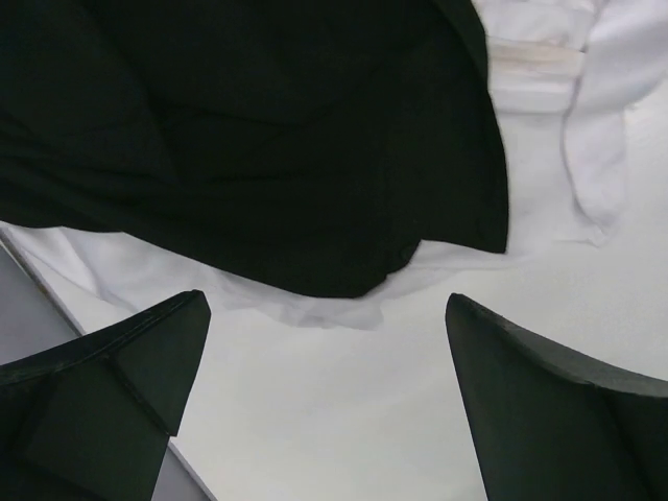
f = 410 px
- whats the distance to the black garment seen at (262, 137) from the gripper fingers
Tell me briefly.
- 0.103 m away.
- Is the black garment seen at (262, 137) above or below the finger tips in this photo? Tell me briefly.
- In the photo, the black garment seen at (262, 137) is above the finger tips.
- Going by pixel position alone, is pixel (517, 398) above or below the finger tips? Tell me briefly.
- Pixel (517, 398) appears below the finger tips in the picture.
